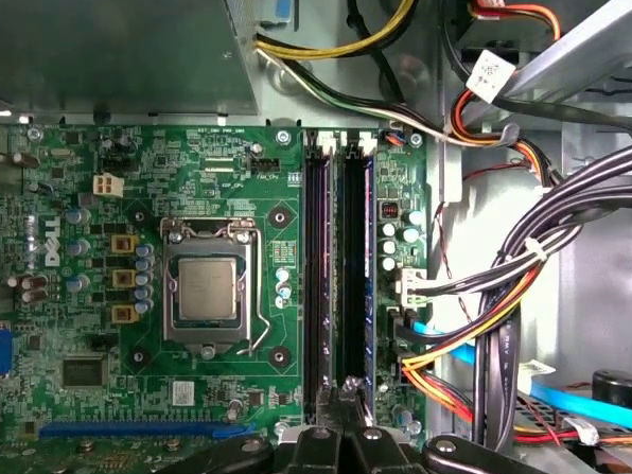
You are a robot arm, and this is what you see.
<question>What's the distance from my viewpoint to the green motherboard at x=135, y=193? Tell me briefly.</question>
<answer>Roughly 22.4 cm.</answer>
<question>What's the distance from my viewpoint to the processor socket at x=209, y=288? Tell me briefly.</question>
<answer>Roughly 21.9 cm.</answer>
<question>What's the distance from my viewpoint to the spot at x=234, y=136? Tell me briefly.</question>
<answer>Roughly 22.7 cm.</answer>
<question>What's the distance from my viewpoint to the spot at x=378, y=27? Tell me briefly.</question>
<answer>Roughly 24.2 cm.</answer>
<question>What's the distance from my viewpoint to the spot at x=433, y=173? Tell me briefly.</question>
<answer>Roughly 24.0 cm.</answer>
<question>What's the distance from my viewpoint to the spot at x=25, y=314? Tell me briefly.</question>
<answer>Roughly 22.0 cm.</answer>
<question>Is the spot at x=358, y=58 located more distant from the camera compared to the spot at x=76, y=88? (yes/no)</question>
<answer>yes</answer>
